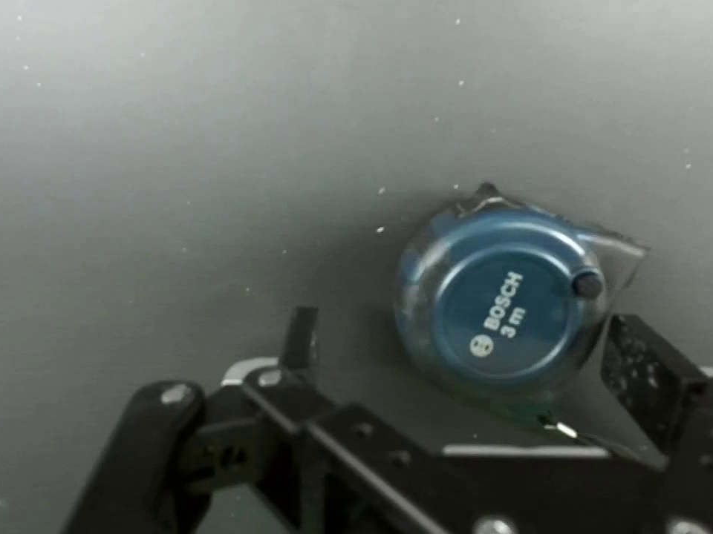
The spot at pixel (438, 144) sits 17.4 centimetres from the camera.
From the viewpoint, the spot at pixel (97, 340) is farther than the tape measure at (500, 311) by approximately 4.9 centimetres.
The estimated depth of the spot at pixel (414, 280) from the camera is 15.5 centimetres.
In camera coordinates, the spot at pixel (212, 80) has a depth of 17.3 centimetres.
The spot at pixel (206, 23) has a depth from the camera of 16.9 centimetres.
